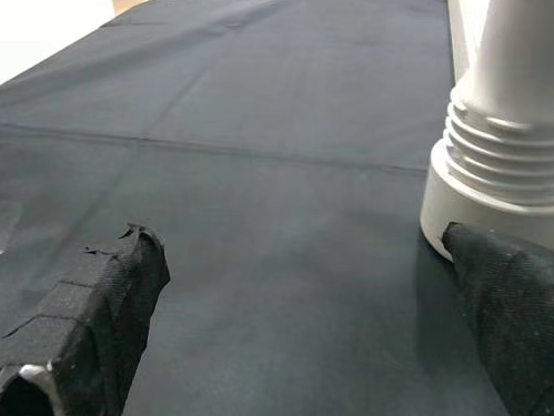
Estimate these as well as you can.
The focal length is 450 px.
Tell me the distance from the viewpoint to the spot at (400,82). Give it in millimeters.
347 mm
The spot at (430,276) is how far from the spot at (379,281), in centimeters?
2.1 cm
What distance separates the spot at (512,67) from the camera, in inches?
5.7 in
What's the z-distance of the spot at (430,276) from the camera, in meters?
0.189 m
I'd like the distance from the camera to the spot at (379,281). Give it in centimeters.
18.9 cm
